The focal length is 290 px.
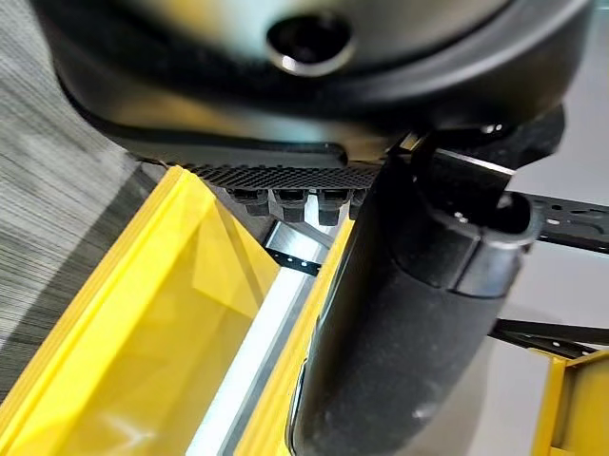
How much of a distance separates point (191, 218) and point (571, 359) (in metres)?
0.68

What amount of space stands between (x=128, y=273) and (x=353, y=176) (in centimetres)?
55.0

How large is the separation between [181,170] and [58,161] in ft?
0.75

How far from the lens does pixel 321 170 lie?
0.259ft

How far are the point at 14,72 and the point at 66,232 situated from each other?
0.939 ft

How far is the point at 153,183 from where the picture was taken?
0.71 meters

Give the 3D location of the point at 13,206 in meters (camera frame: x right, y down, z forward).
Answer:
(-0.535, -0.064, 0.498)

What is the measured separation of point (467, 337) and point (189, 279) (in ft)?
2.09

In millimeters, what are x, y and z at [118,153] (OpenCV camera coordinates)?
(-430, -192, 619)

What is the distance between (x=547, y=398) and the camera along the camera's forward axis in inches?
16.48

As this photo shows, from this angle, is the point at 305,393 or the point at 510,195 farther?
the point at 305,393

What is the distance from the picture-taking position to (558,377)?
16.49 inches

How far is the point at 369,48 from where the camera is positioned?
0.141ft

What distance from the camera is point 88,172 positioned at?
582mm

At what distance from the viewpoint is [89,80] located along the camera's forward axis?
0.05m

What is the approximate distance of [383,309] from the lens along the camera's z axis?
0.06 meters

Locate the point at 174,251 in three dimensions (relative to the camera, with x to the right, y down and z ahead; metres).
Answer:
(-0.284, 0.018, 0.569)

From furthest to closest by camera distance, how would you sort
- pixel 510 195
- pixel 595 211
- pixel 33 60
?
pixel 33 60
pixel 595 211
pixel 510 195

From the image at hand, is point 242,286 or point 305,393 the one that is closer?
point 305,393

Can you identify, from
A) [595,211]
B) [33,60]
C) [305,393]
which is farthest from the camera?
[33,60]

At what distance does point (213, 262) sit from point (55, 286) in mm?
310

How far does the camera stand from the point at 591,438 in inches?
13.40

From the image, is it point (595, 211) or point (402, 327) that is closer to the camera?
point (402, 327)
